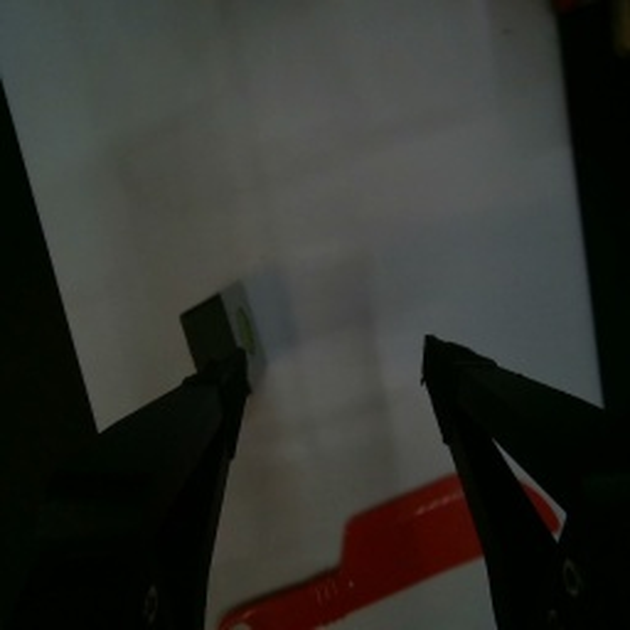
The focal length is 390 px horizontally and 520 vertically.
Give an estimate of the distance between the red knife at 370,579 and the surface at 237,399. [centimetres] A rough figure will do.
14 cm
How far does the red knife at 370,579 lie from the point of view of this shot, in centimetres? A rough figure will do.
22 cm
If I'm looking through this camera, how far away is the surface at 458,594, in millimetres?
221 mm
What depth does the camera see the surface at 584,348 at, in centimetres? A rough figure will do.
20 cm
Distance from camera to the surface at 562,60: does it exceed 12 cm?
yes
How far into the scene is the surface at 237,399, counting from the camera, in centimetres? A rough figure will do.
13 cm
